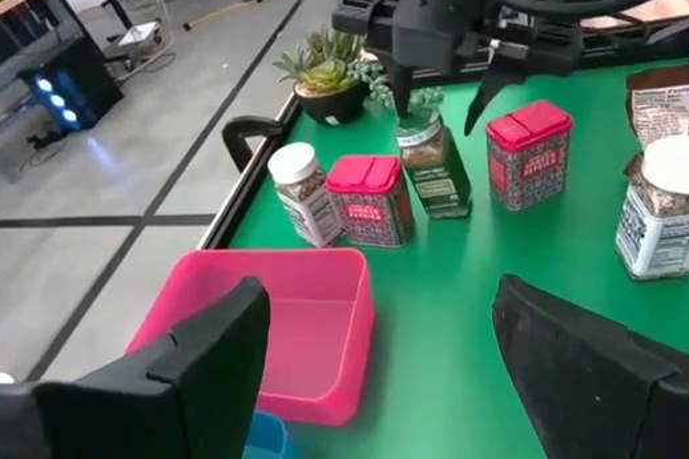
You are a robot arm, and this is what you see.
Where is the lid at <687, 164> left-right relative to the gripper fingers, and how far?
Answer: It comes to 0.216 m to the right.
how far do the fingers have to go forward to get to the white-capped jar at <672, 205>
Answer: Roughly 0.177 m.
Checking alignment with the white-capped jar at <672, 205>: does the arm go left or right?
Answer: My answer: right.
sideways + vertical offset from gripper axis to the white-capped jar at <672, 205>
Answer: It's 0.212 m to the right and 0.031 m down in the gripper's frame.
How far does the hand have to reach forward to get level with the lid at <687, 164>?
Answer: Looks like 0.179 m.
